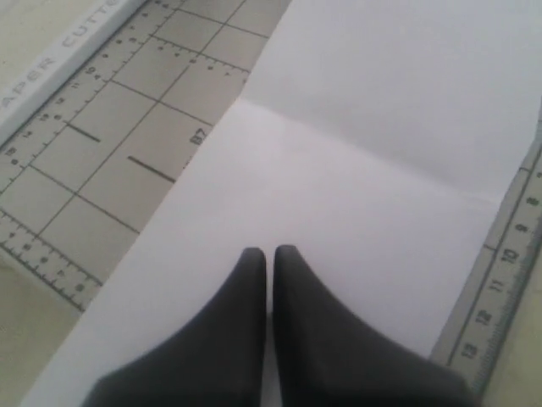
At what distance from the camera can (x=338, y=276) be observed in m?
0.127

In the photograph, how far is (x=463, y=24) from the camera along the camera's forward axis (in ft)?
0.520

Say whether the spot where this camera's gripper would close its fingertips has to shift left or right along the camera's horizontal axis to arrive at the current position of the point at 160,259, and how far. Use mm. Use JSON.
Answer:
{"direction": "left", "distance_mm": 36}

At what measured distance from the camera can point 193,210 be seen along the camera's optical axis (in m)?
0.149

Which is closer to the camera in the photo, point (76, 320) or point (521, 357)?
point (521, 357)

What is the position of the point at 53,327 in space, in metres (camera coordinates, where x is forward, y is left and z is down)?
(0.138, 0.070, 0.047)

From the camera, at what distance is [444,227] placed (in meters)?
0.129

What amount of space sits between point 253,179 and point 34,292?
0.286 feet

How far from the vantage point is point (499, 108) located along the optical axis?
0.477 feet

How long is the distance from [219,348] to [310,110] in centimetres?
11.3

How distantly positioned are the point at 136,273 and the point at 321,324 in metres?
0.084

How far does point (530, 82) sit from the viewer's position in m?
0.147

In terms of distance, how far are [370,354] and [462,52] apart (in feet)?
0.430

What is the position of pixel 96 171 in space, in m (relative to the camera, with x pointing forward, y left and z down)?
(0.165, 0.068, -0.005)

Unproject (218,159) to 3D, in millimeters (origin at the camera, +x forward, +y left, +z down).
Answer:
(158, 18, -10)

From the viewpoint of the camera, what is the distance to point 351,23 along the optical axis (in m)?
0.173

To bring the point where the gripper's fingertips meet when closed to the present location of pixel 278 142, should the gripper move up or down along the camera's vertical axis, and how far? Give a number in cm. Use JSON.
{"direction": "up", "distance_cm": 4.5}

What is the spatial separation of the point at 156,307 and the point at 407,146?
102 millimetres

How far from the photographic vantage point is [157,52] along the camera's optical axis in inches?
7.59

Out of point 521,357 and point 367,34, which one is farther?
point 367,34

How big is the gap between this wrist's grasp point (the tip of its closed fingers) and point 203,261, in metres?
0.027

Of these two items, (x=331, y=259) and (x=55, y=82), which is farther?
(x=55, y=82)

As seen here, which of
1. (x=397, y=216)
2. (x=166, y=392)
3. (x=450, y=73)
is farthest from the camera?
(x=450, y=73)

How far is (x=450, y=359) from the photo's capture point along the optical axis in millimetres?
112

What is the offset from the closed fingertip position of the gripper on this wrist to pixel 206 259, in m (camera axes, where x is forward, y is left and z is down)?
(0.017, 0.020, -0.003)

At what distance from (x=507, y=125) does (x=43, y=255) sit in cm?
17.1

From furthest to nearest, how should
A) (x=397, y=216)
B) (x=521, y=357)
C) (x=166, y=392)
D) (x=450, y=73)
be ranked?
(x=450, y=73)
(x=397, y=216)
(x=521, y=357)
(x=166, y=392)
